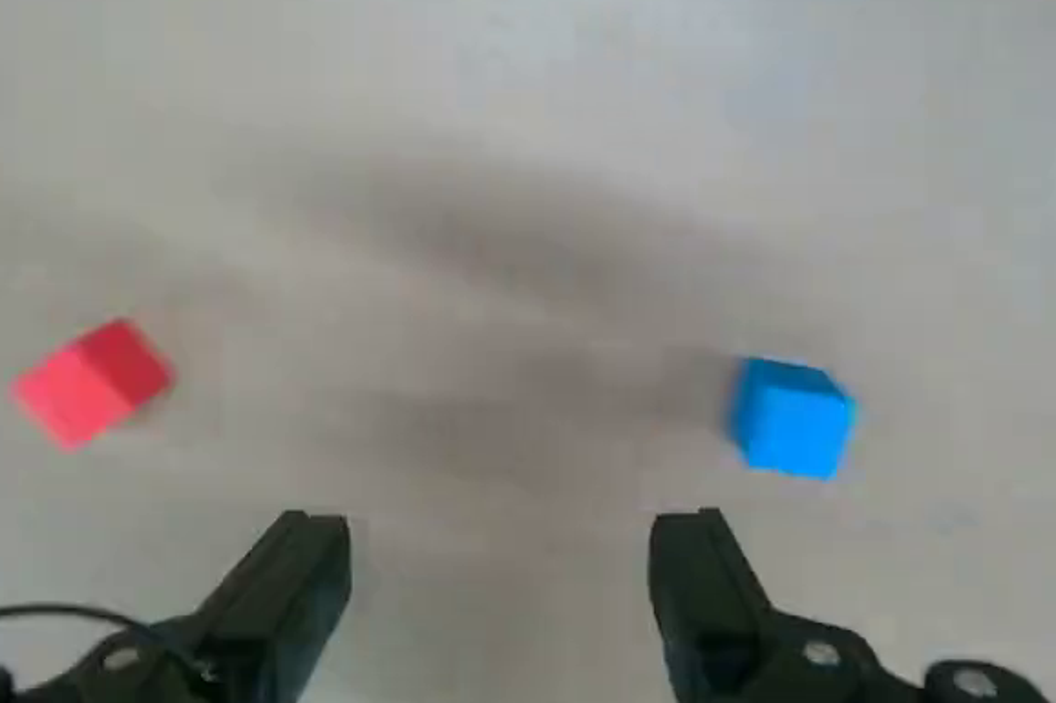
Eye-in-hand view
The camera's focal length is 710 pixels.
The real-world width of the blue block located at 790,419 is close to 5.4 cm.
